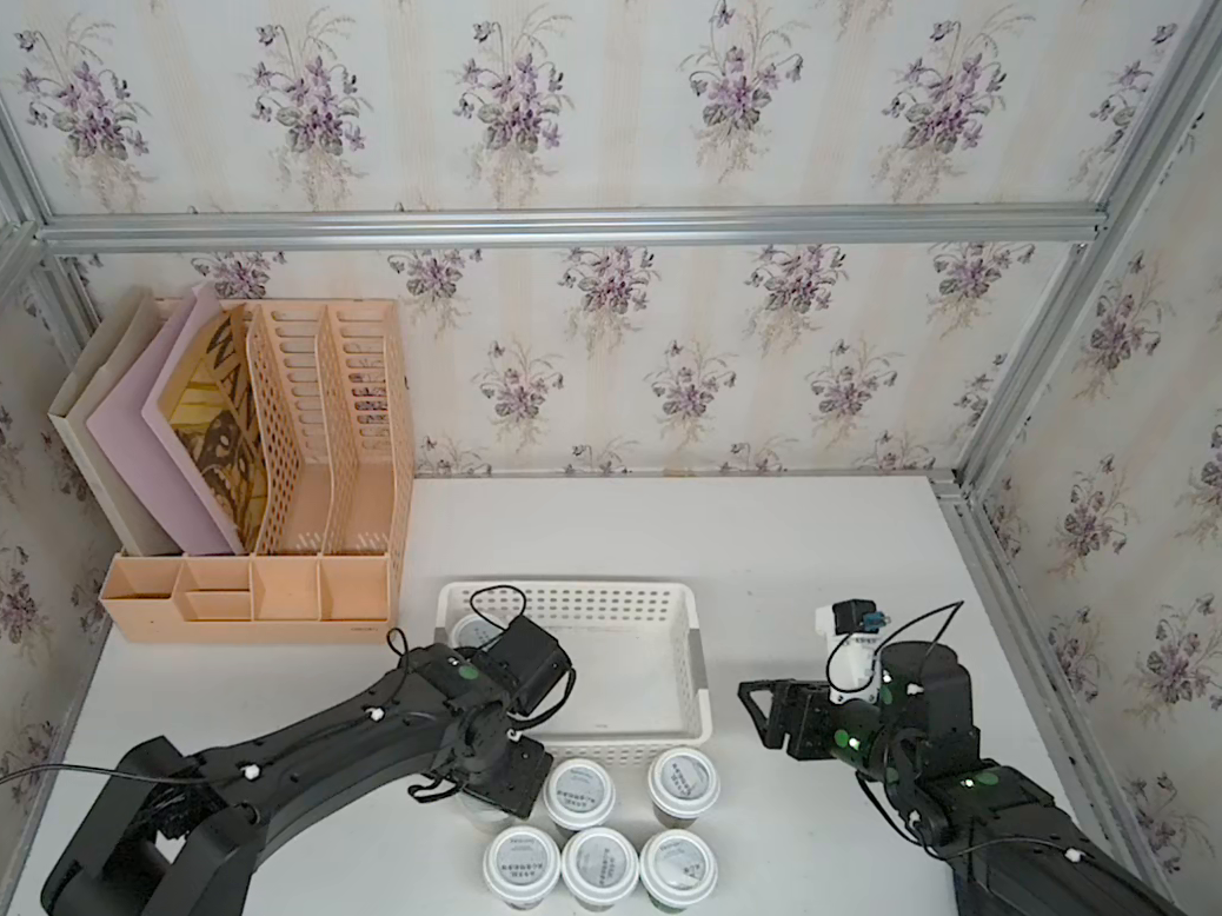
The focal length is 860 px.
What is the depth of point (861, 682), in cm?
76.5
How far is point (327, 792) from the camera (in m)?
0.510
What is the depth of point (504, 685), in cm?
68.4
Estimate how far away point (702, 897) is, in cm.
79.1
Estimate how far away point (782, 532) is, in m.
1.165
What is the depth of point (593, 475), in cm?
127.2
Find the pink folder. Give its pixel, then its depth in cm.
(163, 476), 93.5 cm
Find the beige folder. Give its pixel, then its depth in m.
(128, 513), 0.963 m
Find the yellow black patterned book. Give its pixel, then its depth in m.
(233, 470), 1.036 m
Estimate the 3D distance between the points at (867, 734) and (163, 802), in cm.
55.2
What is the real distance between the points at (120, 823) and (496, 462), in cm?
85.8
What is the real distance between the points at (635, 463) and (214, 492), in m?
0.587
